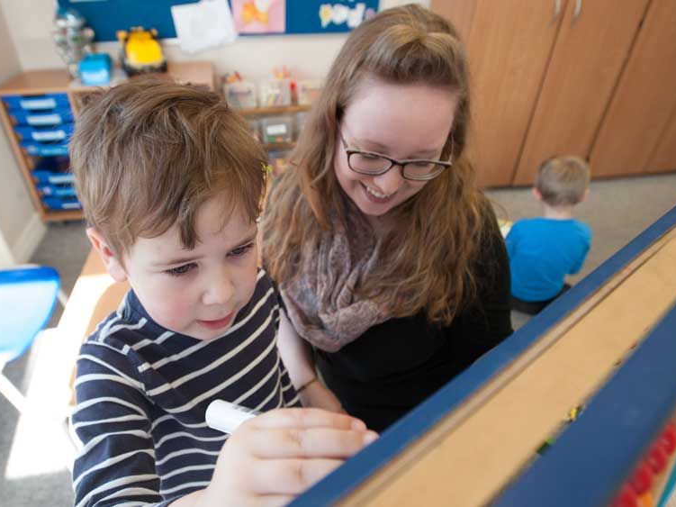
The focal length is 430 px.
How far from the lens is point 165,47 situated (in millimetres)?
2587

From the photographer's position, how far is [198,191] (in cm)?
47

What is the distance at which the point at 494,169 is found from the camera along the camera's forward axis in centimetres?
314

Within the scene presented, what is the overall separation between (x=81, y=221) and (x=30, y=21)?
118cm

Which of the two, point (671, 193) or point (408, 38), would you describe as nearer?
point (408, 38)

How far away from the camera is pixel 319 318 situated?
937 mm

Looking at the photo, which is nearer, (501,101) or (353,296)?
(353,296)

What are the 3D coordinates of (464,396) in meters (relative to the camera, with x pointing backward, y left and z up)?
(-0.21, -0.06, -0.07)

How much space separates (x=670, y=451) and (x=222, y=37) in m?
2.93

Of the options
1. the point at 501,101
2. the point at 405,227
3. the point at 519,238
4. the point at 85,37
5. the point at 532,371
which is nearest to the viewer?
the point at 532,371

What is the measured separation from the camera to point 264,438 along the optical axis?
272 millimetres

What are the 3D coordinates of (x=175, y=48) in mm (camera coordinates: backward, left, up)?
(-2608, 1015, 1273)

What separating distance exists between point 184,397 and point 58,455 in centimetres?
121

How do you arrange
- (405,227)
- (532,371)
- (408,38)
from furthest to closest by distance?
(405,227)
(408,38)
(532,371)

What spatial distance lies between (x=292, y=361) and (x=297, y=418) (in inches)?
28.6

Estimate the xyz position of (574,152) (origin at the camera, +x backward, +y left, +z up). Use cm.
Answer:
(-318, -164, 70)

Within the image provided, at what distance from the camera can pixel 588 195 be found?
10.5 feet

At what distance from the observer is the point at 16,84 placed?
2215 millimetres

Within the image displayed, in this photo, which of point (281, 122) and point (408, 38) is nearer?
point (408, 38)

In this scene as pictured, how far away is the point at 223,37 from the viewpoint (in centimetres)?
265

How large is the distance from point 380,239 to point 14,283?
1.32 m

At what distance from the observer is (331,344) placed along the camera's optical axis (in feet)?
3.04

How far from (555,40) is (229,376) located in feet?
9.35
